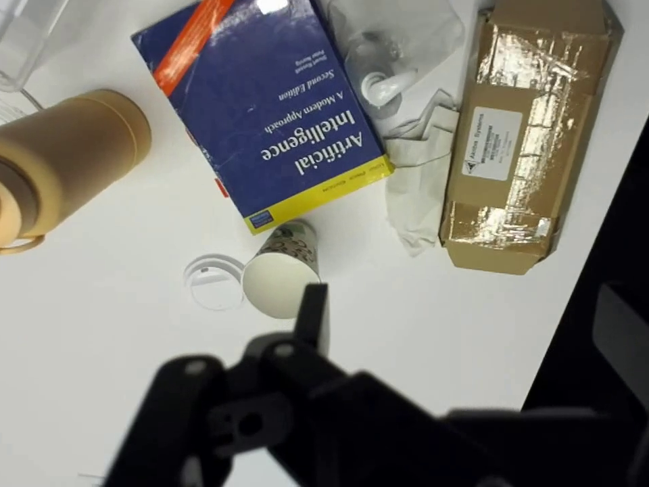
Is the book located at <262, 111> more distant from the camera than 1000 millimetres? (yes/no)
no

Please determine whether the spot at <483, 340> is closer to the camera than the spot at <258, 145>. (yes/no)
no

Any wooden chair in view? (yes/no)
no

